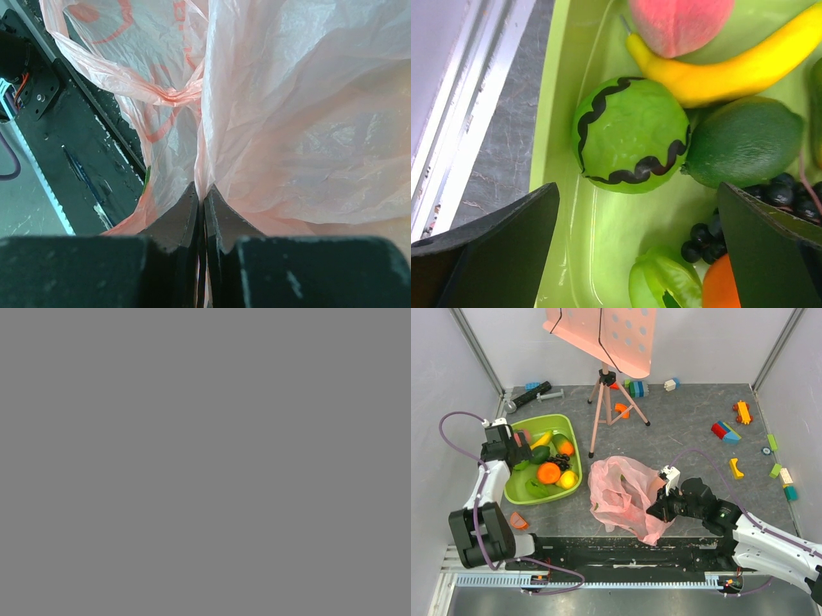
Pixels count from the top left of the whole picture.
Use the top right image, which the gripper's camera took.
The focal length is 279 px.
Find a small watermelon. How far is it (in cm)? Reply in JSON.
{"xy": [630, 135], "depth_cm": 16.1}
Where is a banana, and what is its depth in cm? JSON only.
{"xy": [737, 61], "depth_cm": 20.1}
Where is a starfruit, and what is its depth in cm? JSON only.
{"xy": [666, 282], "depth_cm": 20.3}
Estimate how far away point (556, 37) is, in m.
0.15
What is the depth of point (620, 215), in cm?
24.4
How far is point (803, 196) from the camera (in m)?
0.20
